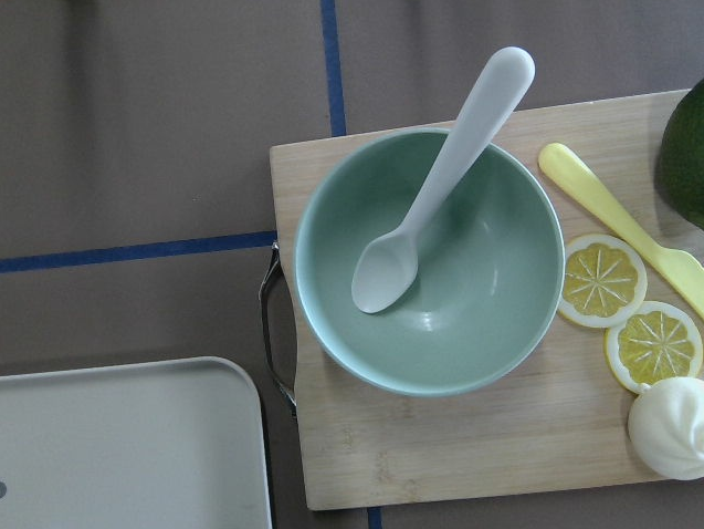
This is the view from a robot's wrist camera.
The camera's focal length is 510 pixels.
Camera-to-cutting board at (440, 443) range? 32.4 cm
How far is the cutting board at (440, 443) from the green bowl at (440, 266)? 11.3 cm
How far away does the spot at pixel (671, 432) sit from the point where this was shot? 29.2 cm
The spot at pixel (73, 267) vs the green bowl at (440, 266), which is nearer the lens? the green bowl at (440, 266)
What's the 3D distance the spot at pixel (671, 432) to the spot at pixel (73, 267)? 40.0 cm
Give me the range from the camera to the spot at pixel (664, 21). 34.0 cm
